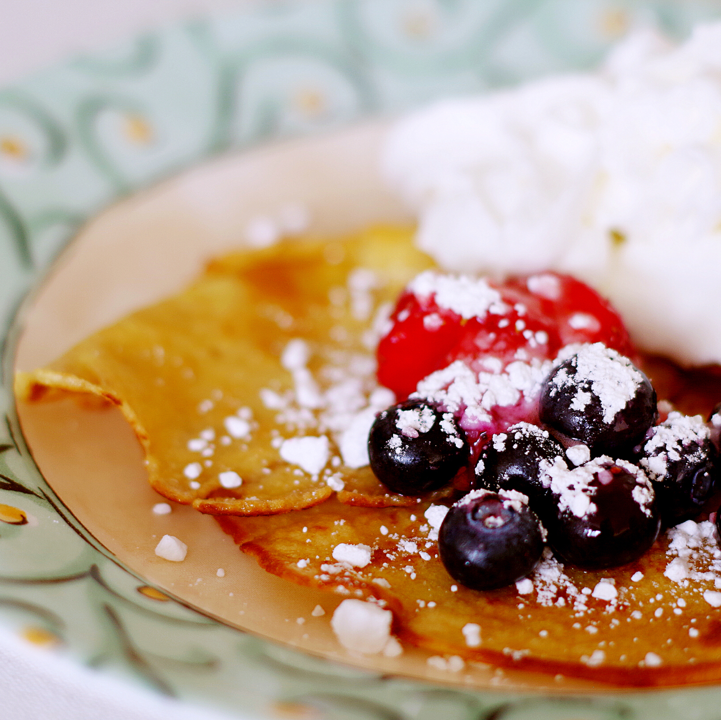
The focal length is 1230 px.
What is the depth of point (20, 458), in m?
0.16
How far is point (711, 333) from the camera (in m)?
0.18
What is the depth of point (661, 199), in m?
0.17
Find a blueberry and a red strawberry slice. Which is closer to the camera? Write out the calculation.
Blueberry: pixel (601, 514), depth ≈ 14.0 cm
Red strawberry slice: pixel (497, 328), depth ≈ 16.4 cm
Compare the depths: 14.0 < 16.4
Closer: blueberry
